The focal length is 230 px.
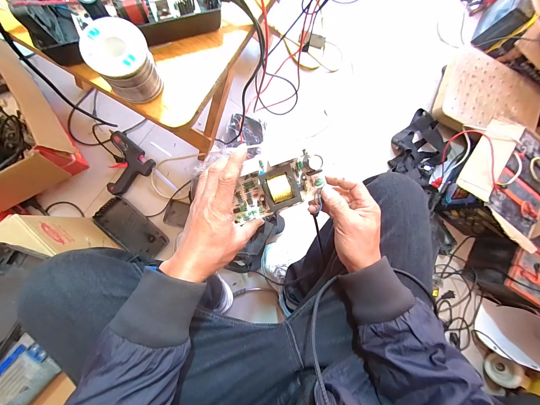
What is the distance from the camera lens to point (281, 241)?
2.616 feet

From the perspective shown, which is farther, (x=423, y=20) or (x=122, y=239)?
(x=423, y=20)

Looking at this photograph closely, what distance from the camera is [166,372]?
0.818ft

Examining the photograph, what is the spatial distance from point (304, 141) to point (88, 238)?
28.33 inches

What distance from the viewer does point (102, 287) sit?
0.290 metres

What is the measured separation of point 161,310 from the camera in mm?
259

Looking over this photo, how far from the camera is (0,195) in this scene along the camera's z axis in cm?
56.5

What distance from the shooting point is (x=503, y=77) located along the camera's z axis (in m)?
0.863

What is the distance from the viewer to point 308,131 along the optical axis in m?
0.847

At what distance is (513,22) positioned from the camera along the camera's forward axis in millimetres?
843

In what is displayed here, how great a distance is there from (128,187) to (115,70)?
636mm

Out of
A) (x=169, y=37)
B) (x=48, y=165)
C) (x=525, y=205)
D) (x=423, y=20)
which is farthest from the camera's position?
(x=423, y=20)

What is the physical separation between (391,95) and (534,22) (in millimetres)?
472

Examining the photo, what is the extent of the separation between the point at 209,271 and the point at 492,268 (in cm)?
102.3

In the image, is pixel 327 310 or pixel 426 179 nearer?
pixel 327 310

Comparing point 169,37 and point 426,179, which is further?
point 426,179

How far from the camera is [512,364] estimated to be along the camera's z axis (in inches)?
31.86

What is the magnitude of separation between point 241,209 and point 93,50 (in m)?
0.237

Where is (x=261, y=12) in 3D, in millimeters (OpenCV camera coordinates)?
(-10, -233, 282)

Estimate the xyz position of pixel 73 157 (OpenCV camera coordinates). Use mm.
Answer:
(-573, -131, 674)

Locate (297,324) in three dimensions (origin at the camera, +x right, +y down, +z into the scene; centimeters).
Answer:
(4.3, 19.3, 36.3)

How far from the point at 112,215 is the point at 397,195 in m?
0.786

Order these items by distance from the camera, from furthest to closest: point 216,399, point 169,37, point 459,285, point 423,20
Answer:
point 423,20
point 459,285
point 216,399
point 169,37
